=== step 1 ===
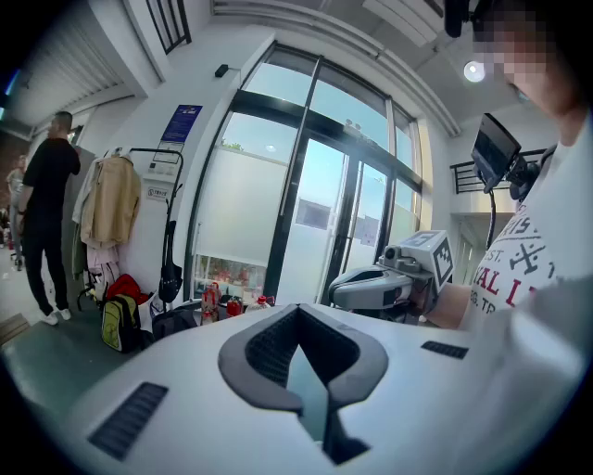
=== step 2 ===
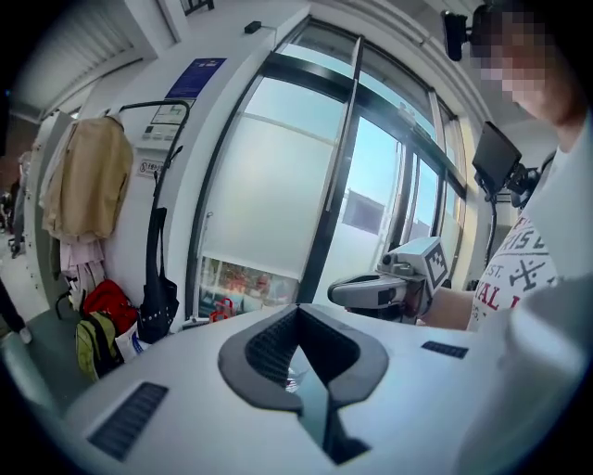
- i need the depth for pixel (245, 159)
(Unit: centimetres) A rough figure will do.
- 101 centimetres.
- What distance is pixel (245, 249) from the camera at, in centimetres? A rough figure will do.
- 110 centimetres.
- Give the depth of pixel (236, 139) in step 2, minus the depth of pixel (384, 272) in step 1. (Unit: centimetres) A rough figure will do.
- 78 centimetres.
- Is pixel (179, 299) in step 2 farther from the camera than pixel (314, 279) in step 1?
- No.
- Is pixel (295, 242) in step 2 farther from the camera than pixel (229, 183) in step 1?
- No.
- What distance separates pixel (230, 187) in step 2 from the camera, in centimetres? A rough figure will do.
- 102 centimetres.
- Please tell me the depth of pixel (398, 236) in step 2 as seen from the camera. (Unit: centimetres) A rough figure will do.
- 129 centimetres.
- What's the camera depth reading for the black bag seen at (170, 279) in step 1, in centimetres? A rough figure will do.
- 74 centimetres.
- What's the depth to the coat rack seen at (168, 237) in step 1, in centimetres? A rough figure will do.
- 82 centimetres.
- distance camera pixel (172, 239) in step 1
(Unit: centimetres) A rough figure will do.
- 86 centimetres.
